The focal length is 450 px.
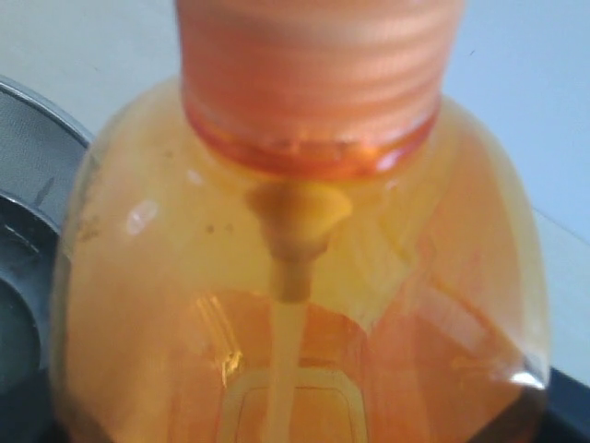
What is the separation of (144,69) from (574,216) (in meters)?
0.44

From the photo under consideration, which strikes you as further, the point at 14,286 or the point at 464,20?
the point at 464,20

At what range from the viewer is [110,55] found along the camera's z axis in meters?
0.36

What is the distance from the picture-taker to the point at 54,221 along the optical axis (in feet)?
0.69

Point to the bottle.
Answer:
[296,278]

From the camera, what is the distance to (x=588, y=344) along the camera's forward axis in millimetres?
441

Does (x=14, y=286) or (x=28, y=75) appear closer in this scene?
(x=14, y=286)

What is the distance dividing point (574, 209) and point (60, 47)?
491 mm

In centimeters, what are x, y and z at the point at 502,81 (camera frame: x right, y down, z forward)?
(18.1, -10.4, 39.6)

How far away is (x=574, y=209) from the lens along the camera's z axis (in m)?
0.47

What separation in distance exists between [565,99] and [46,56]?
0.41m

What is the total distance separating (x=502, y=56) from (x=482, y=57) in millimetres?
16

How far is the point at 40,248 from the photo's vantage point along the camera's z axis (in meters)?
0.21

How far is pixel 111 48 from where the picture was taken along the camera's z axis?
0.36 meters

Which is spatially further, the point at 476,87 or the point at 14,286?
the point at 476,87

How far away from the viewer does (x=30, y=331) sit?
0.22m

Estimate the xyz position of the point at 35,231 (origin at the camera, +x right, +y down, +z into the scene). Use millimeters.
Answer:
(-118, 13, 210)

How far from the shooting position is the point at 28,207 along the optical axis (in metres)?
0.21
